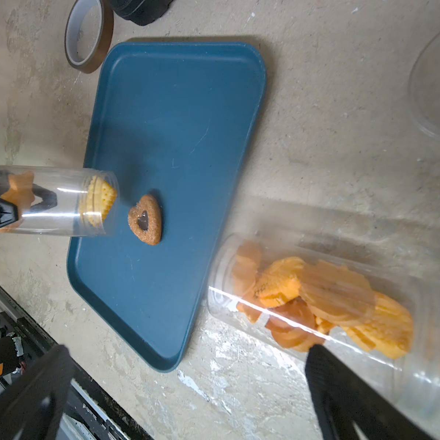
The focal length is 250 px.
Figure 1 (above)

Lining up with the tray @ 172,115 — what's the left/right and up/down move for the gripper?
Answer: left: 0.017m / up: 0.063m
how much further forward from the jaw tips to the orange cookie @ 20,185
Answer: 0.156m
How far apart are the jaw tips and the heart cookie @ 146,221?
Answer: 0.182m
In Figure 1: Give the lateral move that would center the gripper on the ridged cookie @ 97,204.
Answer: left: 0.084m
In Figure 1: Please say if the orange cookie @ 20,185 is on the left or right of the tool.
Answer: left
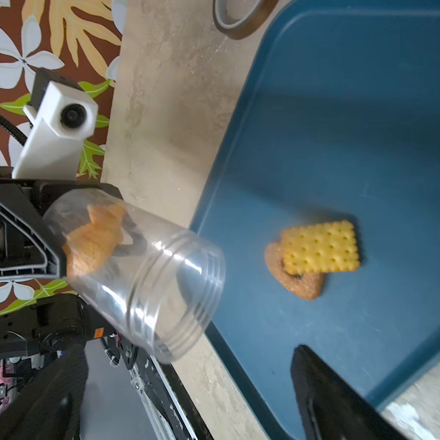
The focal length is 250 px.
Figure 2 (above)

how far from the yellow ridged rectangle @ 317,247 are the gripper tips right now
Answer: 0.127m
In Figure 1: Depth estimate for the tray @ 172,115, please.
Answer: 0.260m
